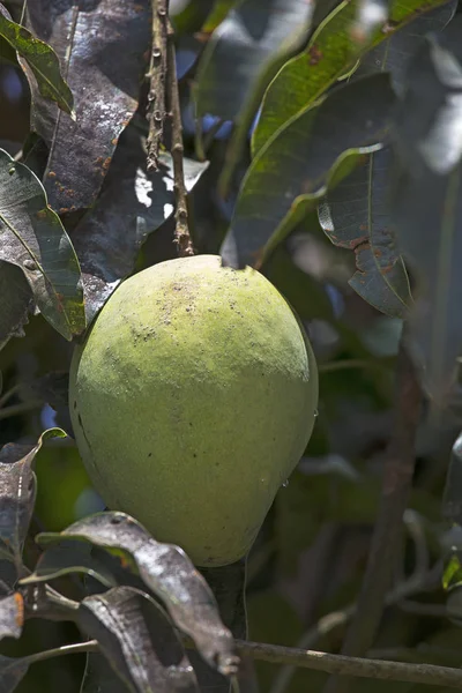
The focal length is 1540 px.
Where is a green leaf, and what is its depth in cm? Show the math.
Position in the image: (305, 164)
Edge pixels: (224, 261), (386, 76)
Size in the image = sqrt((386 - 224)^2 + (261 - 76)^2) = 246 px
Actual size: about 8.9 cm
Distance from the camera = focal length * actual size / size in the image = 1540 * 8.9 / 246 = 55.7 cm
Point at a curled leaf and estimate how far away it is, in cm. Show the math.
Position in the image: (162, 579)
Edge pixels: (90, 516), (233, 648)
Size in the image = sqrt((233 - 90)^2 + (648 - 516)^2) = 195 px
Actual size: about 6.8 cm
Distance from the camera = focal length * actual size / size in the image = 1540 * 6.8 / 195 = 53.7 cm
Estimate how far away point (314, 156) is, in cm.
55.6
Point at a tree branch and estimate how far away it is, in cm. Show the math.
Position in the image: (178, 155)
Edge pixels: (169, 21), (185, 256)
Size in the image = sqrt((185 - 169)^2 + (256 - 21)^2) = 236 px
Actual size: about 10.7 cm
Distance from the camera = focal length * actual size / size in the image = 1540 * 10.7 / 236 = 69.8 cm
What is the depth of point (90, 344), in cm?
64.4
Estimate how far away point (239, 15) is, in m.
0.565
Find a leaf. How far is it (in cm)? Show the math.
Position in the image: (126, 216)
Edge pixels: (87, 318), (163, 154)
Size in the image = sqrt((163 - 87)^2 + (318 - 154)^2) = 181 px
Actual size: about 8.3 cm
Distance from the camera = focal length * actual size / size in the image = 1540 * 8.3 / 181 = 70.6 cm
